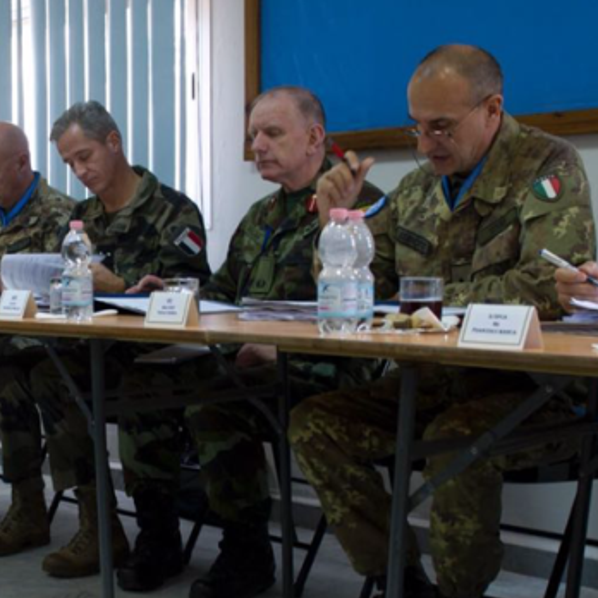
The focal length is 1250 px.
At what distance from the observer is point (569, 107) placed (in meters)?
3.07

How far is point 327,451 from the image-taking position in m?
2.33

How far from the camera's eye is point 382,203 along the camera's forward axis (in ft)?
8.81

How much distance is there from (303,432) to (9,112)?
3.06 meters

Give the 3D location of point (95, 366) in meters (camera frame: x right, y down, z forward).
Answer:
(-0.38, 0.13, 2.34)

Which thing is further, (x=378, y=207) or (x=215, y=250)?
(x=215, y=250)

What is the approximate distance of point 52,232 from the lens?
3687 mm

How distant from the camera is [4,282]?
118 inches

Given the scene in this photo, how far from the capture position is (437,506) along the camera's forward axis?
2.24m

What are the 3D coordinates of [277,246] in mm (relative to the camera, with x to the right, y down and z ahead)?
(-50, -123, 2977)

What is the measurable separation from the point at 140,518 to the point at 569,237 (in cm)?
135

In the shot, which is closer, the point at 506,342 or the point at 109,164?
the point at 506,342

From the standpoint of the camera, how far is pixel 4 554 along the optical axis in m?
3.28

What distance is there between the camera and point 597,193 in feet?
9.90

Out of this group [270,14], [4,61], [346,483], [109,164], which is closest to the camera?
[346,483]

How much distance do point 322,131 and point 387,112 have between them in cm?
59

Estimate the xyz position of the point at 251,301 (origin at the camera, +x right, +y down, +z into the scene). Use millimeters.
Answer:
(-87, 6, 2327)

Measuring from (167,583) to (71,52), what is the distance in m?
2.37

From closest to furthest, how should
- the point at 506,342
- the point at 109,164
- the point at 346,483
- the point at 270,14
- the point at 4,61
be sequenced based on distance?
the point at 506,342
the point at 346,483
the point at 109,164
the point at 270,14
the point at 4,61

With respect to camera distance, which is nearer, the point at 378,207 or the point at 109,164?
the point at 378,207

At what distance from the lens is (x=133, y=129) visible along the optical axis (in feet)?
14.5

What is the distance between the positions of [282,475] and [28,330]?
1.99 ft

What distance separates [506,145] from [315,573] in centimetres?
125
